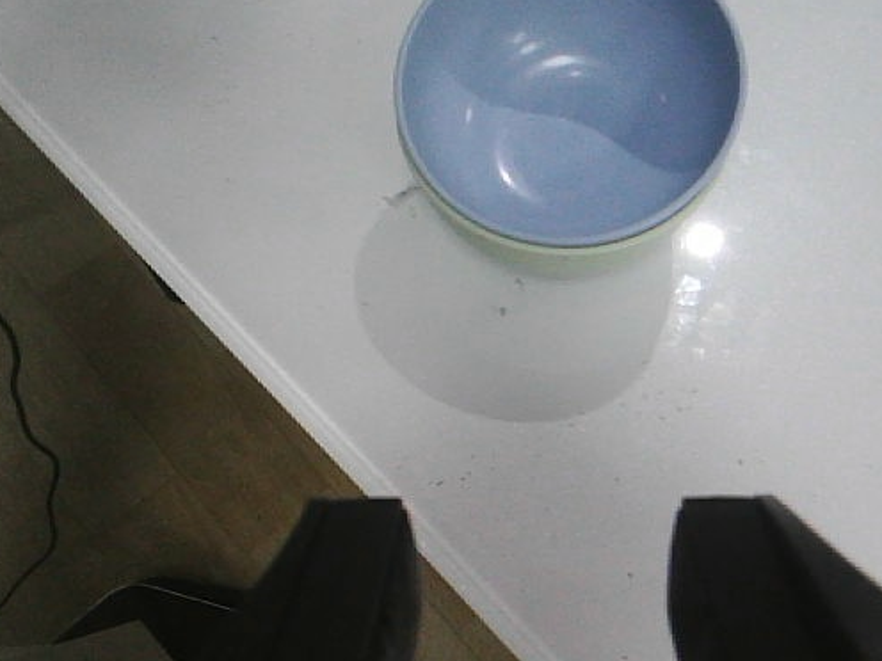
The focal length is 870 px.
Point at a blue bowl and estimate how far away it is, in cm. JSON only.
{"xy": [569, 73], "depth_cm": 39.7}
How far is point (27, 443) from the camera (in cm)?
113.9
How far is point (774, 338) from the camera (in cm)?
37.7
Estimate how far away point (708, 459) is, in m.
0.355
